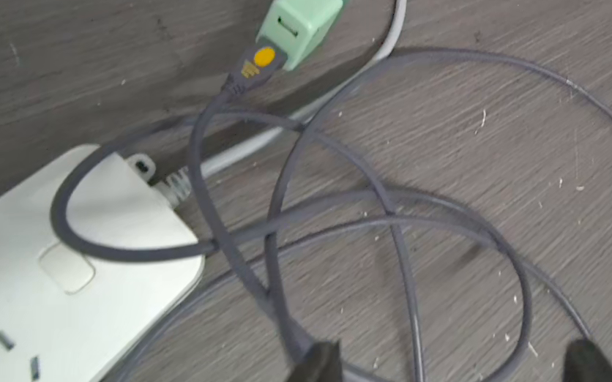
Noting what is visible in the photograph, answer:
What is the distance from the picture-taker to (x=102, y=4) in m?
0.283

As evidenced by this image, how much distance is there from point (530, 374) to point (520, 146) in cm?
13.8

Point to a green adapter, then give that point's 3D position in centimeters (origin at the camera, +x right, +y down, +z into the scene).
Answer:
[304, 18], at (-0.1, -8.0, 24.2)

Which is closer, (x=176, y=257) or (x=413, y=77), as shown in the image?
(x=176, y=257)

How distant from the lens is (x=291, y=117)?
0.959 ft

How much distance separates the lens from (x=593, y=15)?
38.1 centimetres

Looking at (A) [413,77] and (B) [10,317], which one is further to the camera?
(A) [413,77]

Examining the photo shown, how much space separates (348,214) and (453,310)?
0.268ft

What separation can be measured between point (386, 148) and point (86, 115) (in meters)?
0.154

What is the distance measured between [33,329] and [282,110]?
139 millimetres

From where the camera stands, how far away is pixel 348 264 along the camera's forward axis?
0.284m

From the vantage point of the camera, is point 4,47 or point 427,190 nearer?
point 4,47

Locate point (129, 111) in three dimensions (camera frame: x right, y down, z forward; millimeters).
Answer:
(-84, -40, 275)

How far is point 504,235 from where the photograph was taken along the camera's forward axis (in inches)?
12.25

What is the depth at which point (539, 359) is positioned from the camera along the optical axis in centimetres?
29.9

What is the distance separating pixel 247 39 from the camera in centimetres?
29.8

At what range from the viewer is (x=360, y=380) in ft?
0.738

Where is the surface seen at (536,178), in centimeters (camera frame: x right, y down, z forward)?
(16.3, -0.6, 32.7)
